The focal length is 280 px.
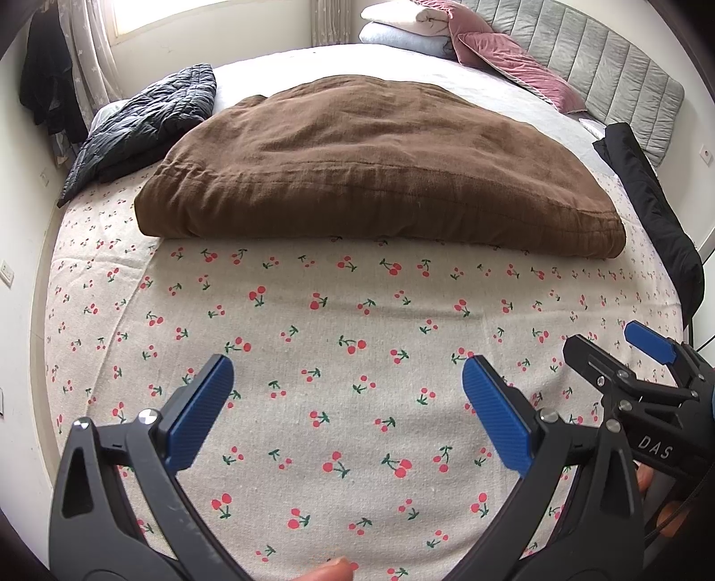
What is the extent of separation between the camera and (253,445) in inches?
5.41

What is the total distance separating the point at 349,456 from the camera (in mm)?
138

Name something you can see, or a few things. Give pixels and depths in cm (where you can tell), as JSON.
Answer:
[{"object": "cherry-print cloth", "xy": [357, 322], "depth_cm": 19.3}, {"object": "dark quilted jacket", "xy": [143, 130], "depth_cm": 33.0}, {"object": "thick brown garment", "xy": [375, 165]}, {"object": "black garment", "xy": [647, 209]}]

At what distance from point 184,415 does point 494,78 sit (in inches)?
54.99

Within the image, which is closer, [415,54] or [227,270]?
[227,270]

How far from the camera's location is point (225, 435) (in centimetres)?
14.0

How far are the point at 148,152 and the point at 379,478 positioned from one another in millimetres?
500

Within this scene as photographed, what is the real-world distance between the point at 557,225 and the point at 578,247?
0.05 meters

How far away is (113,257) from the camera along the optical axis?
225 millimetres

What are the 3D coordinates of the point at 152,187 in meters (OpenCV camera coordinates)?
(-0.191, -0.094, 0.207)

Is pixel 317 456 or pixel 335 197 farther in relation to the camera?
pixel 335 197

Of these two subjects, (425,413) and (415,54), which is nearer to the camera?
(425,413)

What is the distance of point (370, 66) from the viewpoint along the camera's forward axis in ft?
2.29

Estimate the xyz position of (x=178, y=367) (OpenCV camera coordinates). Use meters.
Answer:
(-0.124, 0.061, 0.169)

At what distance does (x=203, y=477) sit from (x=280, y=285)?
15.3 centimetres

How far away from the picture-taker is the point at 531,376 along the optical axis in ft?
0.55

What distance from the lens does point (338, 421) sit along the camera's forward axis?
151mm

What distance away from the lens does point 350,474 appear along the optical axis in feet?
0.43
